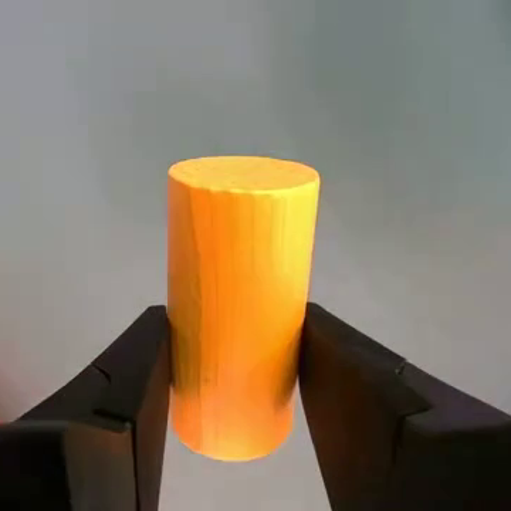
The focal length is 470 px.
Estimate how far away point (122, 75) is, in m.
0.177
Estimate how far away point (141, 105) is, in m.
0.179
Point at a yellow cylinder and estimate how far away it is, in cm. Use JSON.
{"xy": [240, 198], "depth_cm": 7.5}
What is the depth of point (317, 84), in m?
0.170
